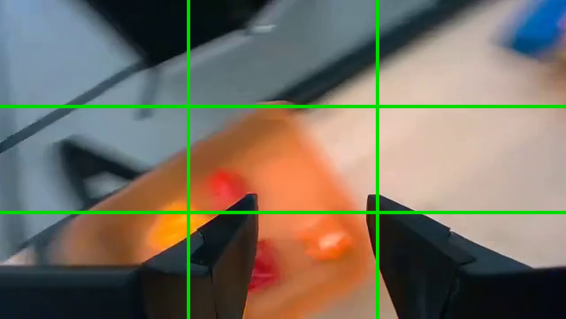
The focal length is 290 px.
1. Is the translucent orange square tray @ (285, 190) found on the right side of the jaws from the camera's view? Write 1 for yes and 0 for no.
0
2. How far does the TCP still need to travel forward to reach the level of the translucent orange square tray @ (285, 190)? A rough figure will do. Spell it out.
Five inches
